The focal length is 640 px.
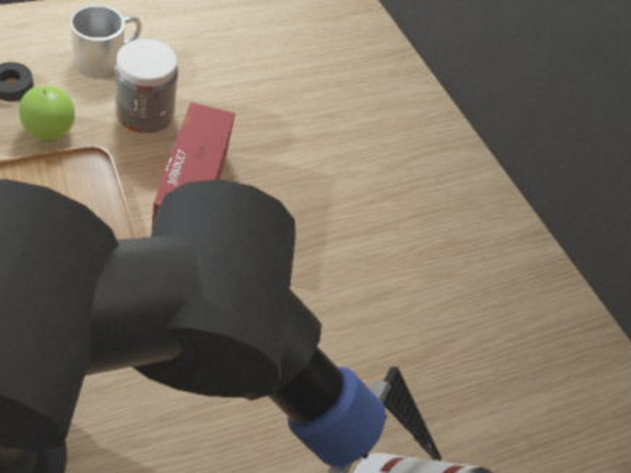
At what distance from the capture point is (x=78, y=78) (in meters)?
0.93

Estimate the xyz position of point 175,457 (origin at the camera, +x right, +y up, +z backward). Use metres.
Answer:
(-0.149, -0.237, -0.667)

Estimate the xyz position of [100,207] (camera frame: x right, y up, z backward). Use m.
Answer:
(-0.285, 0.039, -0.812)

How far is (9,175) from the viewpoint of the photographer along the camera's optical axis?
803mm

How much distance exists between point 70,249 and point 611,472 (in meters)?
0.71

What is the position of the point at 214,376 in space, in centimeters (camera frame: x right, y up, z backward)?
(-6.8, -9.4, -42.2)

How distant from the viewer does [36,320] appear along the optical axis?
294 mm

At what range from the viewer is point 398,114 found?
3.452ft

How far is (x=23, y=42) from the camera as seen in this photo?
0.95 metres

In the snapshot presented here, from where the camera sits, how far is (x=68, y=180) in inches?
32.41

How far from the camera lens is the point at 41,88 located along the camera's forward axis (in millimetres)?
814

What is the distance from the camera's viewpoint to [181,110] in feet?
3.11

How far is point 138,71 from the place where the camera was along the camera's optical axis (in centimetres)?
82.2

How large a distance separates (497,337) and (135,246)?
59.9 cm

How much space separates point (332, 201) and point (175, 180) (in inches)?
9.77
